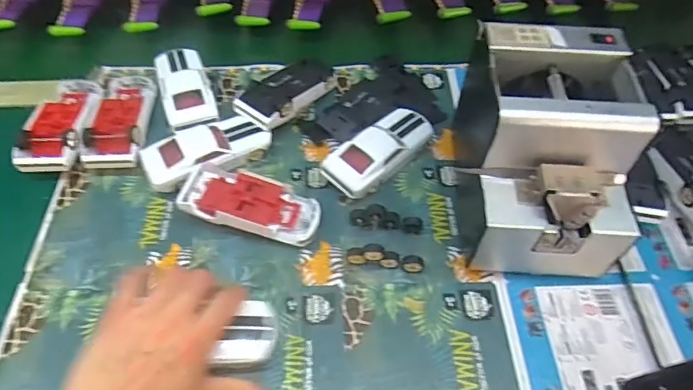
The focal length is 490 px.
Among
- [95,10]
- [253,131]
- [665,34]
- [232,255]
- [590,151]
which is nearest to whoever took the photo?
[590,151]

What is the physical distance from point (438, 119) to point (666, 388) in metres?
0.368

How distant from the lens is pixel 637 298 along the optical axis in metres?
0.445

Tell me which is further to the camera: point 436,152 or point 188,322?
point 436,152

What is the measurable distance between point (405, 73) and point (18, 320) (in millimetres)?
483

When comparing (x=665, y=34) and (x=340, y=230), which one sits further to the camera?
(x=665, y=34)

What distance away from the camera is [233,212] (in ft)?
1.497

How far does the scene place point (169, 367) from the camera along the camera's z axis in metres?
0.343

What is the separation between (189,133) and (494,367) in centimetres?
36.6

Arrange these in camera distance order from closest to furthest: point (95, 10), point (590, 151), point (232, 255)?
point (590, 151) < point (232, 255) < point (95, 10)

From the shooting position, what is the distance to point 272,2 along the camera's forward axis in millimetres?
684

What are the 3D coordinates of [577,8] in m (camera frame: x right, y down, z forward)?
(0.322, -0.260, 0.681)

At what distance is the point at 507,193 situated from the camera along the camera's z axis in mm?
413

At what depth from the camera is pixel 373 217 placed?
0.463 m

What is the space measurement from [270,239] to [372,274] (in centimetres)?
10.3

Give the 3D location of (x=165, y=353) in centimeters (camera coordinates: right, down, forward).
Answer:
(-12.9, 11.3, 34.7)

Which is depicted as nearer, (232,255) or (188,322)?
(188,322)

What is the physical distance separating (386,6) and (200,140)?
33.0 centimetres

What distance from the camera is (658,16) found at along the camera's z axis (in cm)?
106.7

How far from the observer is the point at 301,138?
0.552 meters

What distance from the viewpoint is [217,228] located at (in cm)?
47.6

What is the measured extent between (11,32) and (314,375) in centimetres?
61.5

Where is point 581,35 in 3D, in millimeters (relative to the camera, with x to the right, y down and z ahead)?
(212, -145, 442)
